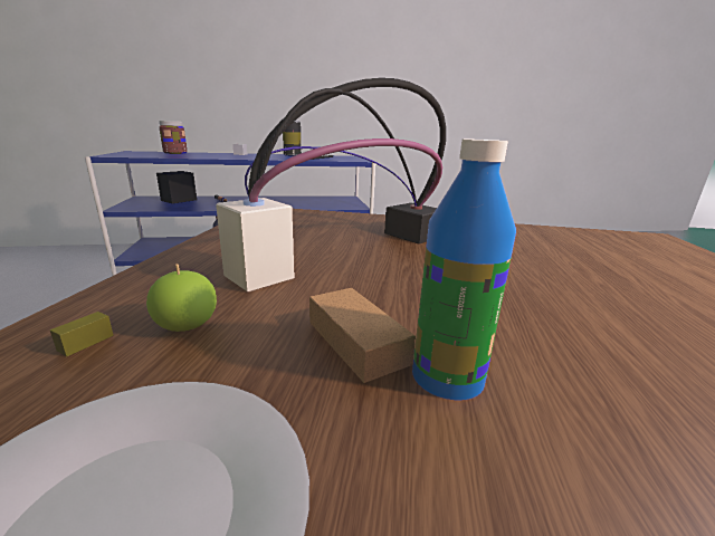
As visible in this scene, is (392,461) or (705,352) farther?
(705,352)

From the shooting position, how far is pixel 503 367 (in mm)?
328

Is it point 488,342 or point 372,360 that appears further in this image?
point 372,360

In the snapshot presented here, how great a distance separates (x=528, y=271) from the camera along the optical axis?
561 millimetres

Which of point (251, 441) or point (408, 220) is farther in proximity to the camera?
point (408, 220)

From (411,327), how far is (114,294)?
14.38 inches

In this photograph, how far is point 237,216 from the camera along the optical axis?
425 mm

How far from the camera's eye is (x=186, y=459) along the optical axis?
0.22m

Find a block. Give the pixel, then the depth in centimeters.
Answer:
(82,333), 32.8 centimeters

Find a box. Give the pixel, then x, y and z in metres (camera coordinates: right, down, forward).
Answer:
(362, 334), at (0.004, 0.059, 0.313)

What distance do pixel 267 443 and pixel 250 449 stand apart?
0.01 metres

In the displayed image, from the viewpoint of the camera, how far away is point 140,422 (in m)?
0.24

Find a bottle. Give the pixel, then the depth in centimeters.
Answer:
[465, 276], 24.8 centimeters

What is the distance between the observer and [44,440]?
0.22 meters

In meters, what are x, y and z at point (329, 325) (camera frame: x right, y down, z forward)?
(-0.028, 0.056, 0.346)

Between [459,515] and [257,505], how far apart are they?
0.370 feet

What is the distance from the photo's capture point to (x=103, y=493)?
0.660 ft

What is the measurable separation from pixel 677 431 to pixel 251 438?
0.31m

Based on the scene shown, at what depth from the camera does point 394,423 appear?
0.857 feet

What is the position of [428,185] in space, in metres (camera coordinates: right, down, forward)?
(0.136, -0.157, 0.680)
